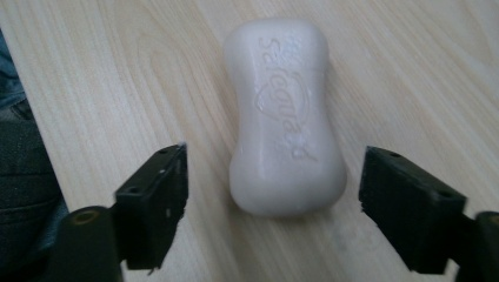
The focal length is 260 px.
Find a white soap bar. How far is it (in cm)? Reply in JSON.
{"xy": [288, 175], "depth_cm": 10.1}
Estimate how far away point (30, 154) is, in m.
0.181
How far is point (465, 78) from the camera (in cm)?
14.4
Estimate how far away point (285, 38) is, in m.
0.112
